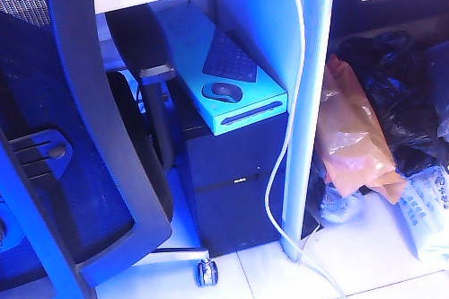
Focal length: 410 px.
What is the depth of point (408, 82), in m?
0.994
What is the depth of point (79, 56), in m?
0.409
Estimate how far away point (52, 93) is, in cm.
46.3
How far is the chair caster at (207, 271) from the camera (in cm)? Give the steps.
Physical span ≈ 6.5 cm
Opposite edges: (207, 259), (207, 285)
Apparent span = 285 - 259 = 26 px
Depth = focal length * physical span / apparent span = 410 * 6.5 / 26 = 102.5 cm
